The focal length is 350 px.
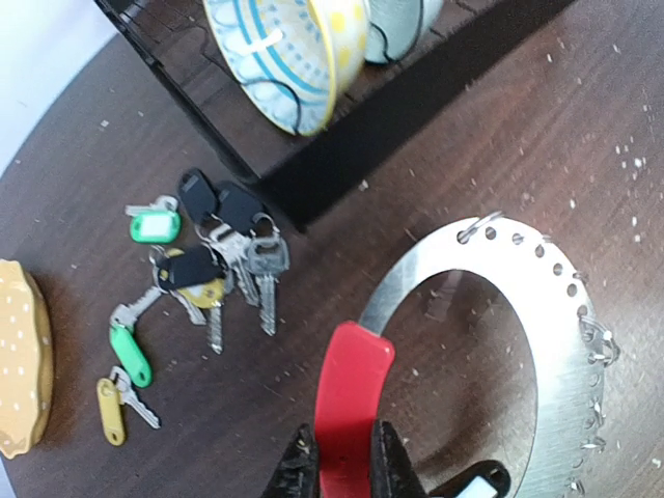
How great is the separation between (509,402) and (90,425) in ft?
0.93

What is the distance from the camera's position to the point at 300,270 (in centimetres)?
18.6

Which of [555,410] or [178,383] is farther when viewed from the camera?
[178,383]

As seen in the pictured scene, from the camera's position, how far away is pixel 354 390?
0.09m

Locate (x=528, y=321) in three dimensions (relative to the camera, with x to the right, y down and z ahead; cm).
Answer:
(5.3, 1.8, 8.9)

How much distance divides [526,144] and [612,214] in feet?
0.21

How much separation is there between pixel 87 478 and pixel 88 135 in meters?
0.32

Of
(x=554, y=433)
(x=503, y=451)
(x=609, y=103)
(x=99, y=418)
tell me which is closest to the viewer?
(x=554, y=433)

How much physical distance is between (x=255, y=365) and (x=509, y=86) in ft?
0.74

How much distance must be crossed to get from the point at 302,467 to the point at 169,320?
0.16m

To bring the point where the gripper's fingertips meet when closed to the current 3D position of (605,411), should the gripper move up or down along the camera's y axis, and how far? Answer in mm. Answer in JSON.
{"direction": "down", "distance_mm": 25}

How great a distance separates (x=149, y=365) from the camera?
0.20m

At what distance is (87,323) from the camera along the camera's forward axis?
0.22m

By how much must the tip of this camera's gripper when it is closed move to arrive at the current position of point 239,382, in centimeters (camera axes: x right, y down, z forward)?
(-5.8, 1.6, 8.6)

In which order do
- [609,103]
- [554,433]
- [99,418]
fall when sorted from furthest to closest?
[99,418]
[609,103]
[554,433]

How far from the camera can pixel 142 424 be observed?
188mm

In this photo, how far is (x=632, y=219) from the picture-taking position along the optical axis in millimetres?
149

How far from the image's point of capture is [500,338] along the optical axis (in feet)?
0.51

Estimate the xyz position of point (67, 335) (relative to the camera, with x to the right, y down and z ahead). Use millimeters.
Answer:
(-224, 62, 221)

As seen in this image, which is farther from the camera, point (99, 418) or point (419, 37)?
point (99, 418)

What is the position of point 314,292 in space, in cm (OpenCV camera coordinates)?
(-1.4, 1.7, 18.2)

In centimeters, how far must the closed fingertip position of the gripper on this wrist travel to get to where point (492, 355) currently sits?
9.4

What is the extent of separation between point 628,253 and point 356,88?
0.604 feet

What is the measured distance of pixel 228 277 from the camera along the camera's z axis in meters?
0.19

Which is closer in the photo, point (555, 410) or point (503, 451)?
point (555, 410)

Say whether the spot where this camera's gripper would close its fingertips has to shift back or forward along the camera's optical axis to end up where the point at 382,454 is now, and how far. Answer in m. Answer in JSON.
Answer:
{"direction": "back", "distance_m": 0.020}

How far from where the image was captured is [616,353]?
5.40 inches
